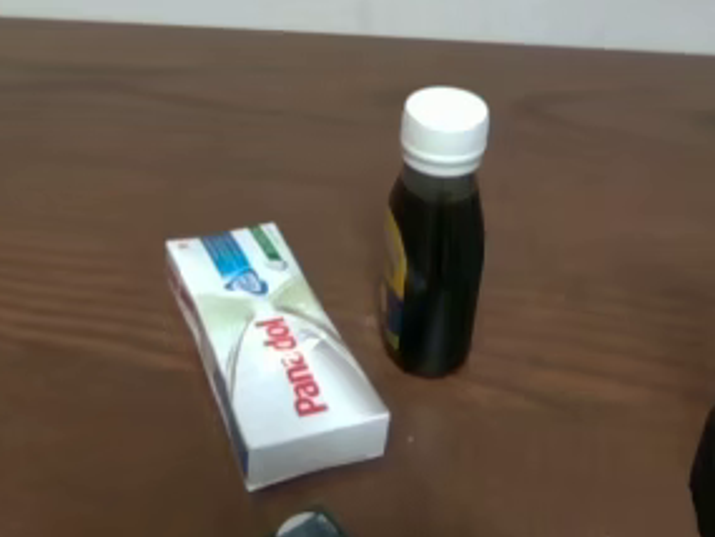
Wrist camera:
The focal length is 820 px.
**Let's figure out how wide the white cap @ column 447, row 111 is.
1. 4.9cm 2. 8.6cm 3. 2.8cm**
3. 2.8cm

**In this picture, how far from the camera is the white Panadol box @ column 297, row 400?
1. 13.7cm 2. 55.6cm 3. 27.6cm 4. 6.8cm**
3. 27.6cm

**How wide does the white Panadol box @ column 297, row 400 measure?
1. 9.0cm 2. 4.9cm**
2. 4.9cm

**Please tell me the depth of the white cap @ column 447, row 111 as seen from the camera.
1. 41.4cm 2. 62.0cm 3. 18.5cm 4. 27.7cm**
4. 27.7cm

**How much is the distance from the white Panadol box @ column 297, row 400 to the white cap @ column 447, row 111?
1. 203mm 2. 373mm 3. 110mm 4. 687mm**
3. 110mm

